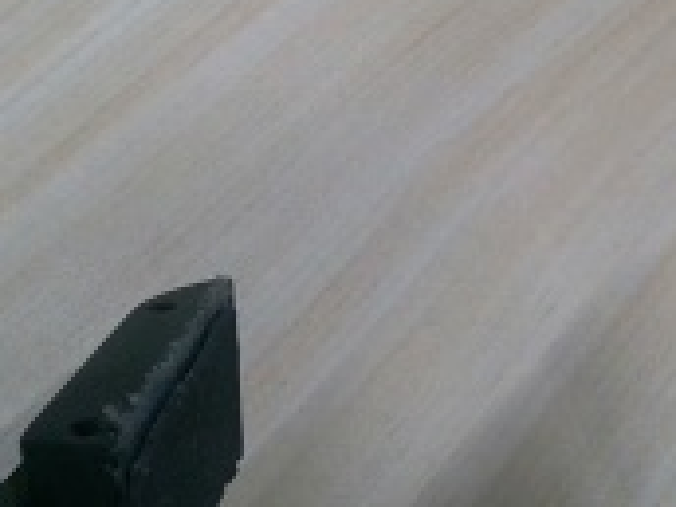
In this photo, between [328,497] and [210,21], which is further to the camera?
[210,21]

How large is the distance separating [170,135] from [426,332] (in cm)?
5.4

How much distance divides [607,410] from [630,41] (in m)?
0.075

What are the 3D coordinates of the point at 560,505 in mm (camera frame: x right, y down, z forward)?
(33, 38, 124)

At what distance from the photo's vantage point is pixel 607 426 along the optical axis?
5.11 inches

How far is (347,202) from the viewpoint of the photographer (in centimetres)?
14.4

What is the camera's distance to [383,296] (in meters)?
0.137

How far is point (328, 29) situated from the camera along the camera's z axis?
158 mm

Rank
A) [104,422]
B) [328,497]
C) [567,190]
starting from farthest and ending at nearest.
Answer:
[567,190]
[328,497]
[104,422]

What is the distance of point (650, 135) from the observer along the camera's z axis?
15.4 cm

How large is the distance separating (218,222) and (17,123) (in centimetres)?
3.7

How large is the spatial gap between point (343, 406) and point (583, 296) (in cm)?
4.4

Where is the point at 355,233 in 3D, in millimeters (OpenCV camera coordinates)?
(3, -3, 141)

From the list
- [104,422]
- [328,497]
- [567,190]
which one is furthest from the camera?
[567,190]

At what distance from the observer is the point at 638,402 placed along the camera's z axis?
0.132 meters

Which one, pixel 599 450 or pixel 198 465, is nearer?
pixel 198 465

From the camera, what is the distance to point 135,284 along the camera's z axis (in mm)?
135

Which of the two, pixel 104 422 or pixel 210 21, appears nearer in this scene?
pixel 104 422

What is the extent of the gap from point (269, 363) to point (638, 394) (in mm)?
59

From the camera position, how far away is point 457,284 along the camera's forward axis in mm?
138

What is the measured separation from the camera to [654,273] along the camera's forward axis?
0.465 ft

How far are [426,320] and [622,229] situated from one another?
40 mm

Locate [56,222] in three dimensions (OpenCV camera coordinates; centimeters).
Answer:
(-4.3, -0.5, 13.8)
